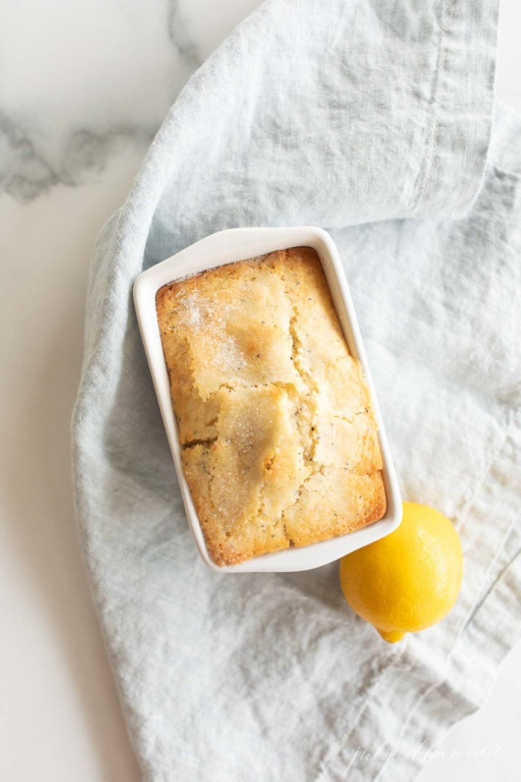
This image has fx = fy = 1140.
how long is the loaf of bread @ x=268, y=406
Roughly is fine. 14 cm.
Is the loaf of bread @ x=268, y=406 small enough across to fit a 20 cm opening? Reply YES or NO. YES
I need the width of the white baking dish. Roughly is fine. My estimate is 10 cm.
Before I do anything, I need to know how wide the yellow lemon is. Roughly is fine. My estimate is 6 cm.
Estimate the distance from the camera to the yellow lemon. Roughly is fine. The camera is 56 cm from the yellow lemon.
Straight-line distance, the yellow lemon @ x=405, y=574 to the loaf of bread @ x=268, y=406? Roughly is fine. That's roughly 11 cm.
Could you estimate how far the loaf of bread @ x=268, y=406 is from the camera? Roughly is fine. Depth: 53 cm.
